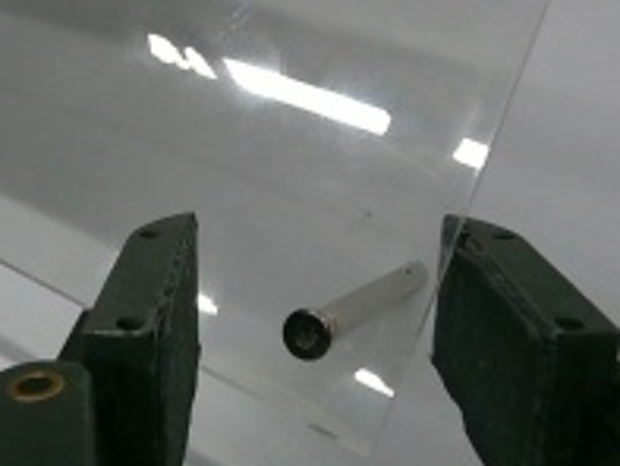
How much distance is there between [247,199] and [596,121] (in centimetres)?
9.4

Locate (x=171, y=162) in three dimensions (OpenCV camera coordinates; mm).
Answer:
(-39, -20, 189)

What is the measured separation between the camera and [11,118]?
0.20 m

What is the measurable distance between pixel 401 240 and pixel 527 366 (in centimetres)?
9.3

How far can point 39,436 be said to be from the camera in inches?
2.40

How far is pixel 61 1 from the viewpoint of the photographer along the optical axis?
229 millimetres

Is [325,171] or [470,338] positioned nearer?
[470,338]

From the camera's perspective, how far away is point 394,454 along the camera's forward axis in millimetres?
141

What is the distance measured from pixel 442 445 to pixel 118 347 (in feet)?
0.29

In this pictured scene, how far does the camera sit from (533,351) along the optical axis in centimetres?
7.5

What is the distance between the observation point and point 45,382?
2.74 inches

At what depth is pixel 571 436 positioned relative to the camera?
0.247ft

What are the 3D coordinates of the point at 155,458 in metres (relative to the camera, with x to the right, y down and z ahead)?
(-0.018, 0.026, 0.077)

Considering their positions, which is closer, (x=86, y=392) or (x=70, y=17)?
(x=86, y=392)

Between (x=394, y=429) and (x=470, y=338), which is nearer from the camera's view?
(x=470, y=338)

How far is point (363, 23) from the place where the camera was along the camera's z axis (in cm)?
21.1

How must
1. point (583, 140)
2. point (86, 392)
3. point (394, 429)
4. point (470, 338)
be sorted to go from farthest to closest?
1. point (583, 140)
2. point (394, 429)
3. point (470, 338)
4. point (86, 392)

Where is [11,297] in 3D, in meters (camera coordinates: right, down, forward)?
(-0.077, 0.017, 0.169)

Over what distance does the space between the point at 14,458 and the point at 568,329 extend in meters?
0.06

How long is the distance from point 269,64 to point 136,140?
0.151ft

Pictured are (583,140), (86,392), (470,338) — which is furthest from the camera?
(583,140)

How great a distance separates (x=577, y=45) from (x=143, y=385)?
171mm

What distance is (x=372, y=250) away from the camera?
169 mm
